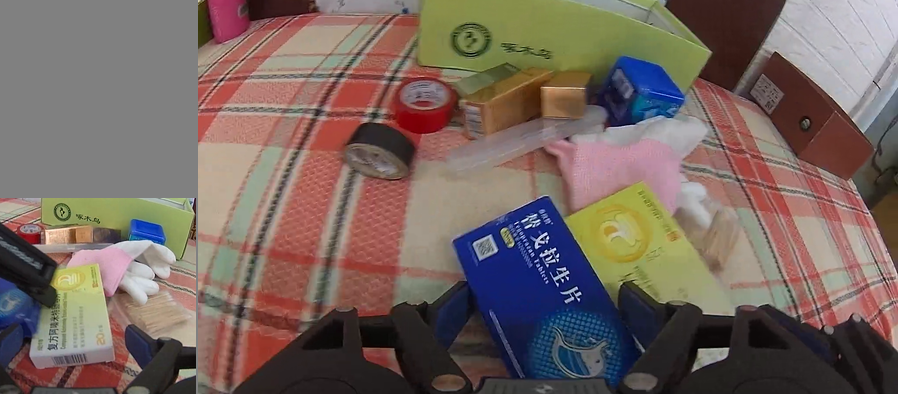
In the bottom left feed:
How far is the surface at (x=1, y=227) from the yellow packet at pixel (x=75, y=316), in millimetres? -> 100 mm
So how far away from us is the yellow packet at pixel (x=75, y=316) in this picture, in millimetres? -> 183 mm
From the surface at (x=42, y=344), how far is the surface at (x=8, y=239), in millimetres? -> 89 mm
